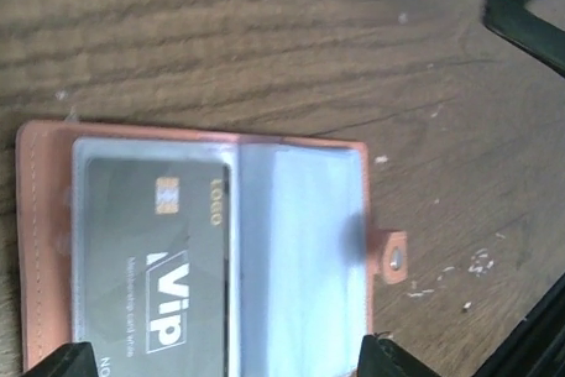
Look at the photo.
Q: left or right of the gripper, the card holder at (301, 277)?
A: right
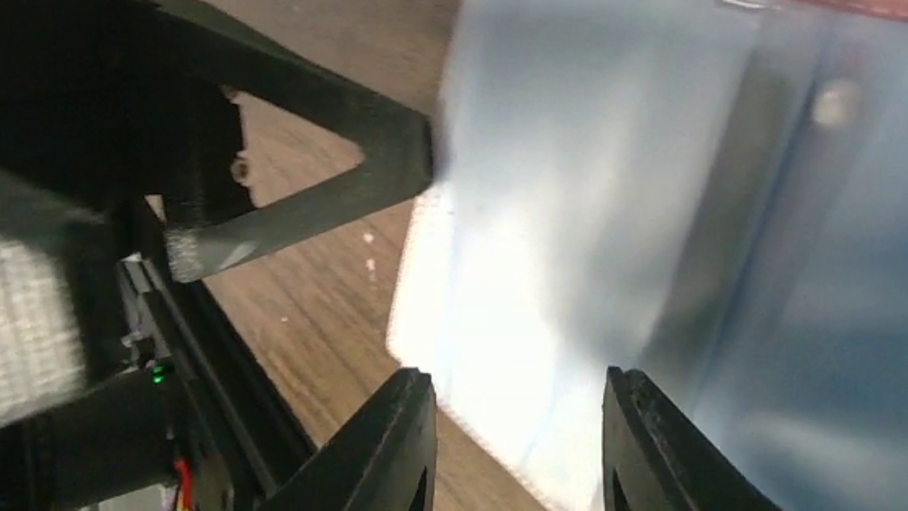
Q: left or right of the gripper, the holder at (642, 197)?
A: right
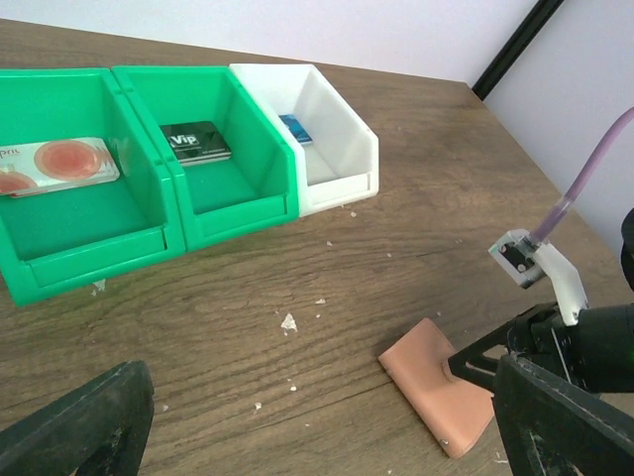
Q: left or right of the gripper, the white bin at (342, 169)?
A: right
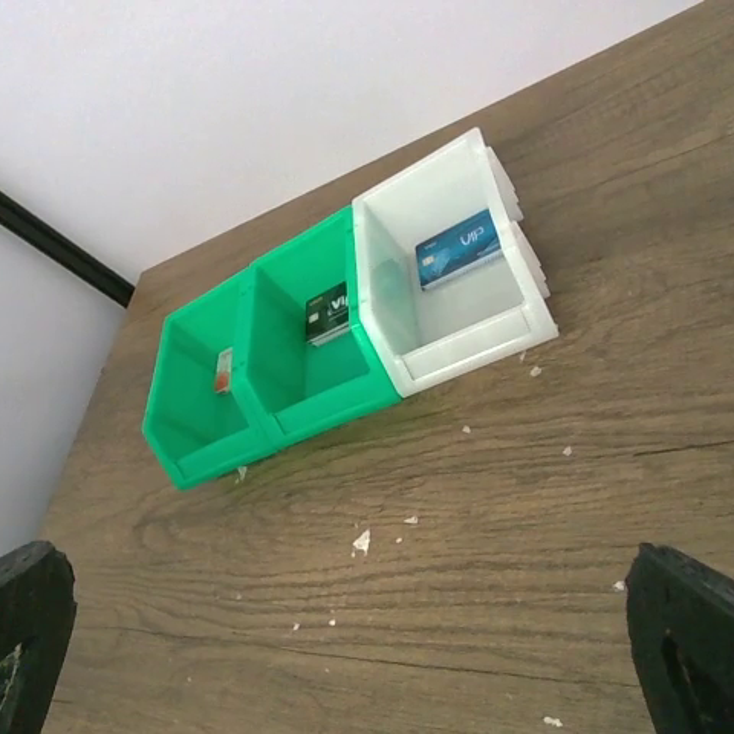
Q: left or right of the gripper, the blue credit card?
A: right
